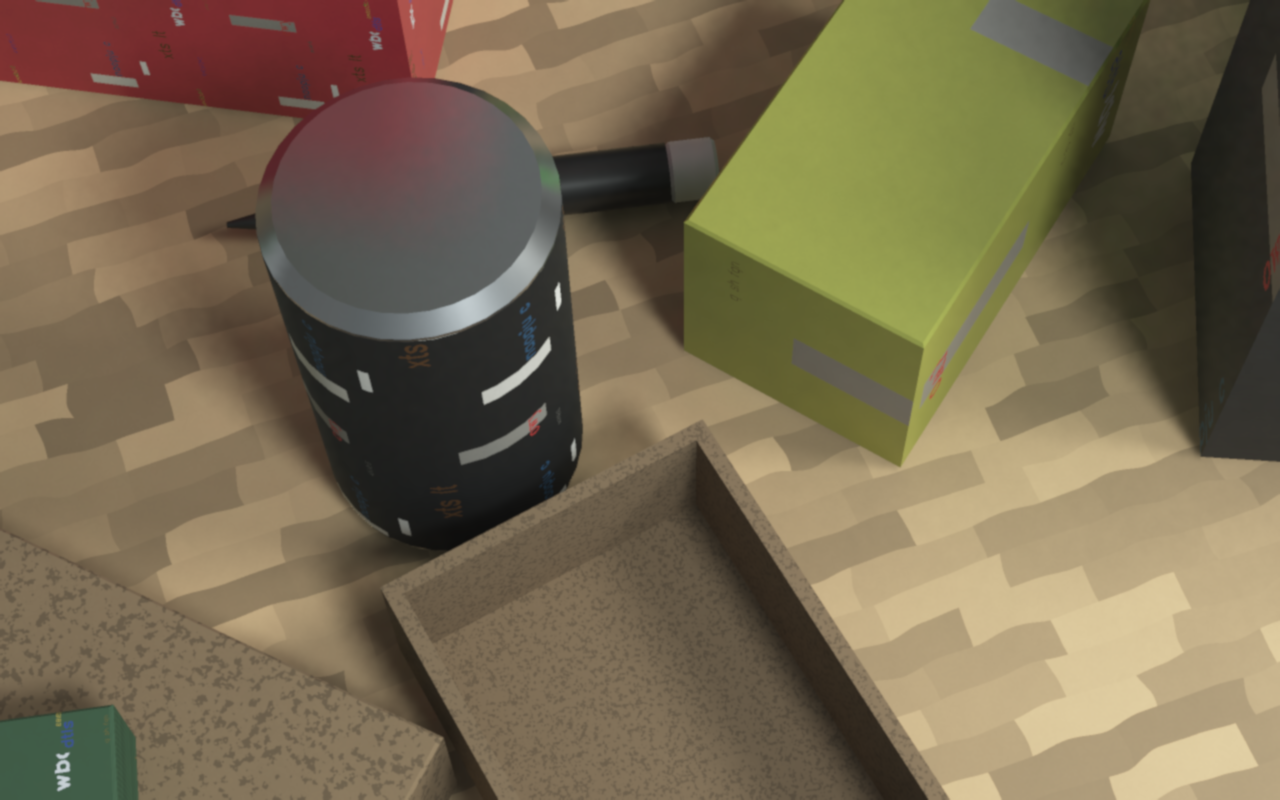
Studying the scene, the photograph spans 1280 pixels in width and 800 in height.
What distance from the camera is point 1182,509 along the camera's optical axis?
0.588m

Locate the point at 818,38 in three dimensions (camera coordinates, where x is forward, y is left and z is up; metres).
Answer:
(0.574, -0.045, 0.090)

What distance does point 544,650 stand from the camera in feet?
1.873

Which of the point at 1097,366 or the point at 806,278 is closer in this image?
the point at 806,278

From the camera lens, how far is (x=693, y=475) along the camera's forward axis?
1.875ft

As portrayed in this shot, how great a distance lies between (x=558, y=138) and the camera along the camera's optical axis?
25.29 inches

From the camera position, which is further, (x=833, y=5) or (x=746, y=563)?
(x=833, y=5)

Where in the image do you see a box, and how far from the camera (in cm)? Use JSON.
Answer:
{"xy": [898, 201], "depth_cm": 55.3}

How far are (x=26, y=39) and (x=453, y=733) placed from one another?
23.4 cm

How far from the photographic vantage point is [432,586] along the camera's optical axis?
54.3 cm

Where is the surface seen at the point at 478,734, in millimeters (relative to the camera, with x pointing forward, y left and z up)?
(522, 37, -76)

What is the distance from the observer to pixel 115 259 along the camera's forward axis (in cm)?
62.7

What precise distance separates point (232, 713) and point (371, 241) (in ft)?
0.392

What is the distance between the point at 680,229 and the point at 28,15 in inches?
7.30

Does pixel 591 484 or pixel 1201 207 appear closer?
pixel 591 484

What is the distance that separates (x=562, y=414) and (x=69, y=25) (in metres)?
0.184

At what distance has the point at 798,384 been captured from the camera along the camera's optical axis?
58.8cm

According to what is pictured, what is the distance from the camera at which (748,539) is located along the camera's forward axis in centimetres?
55.4
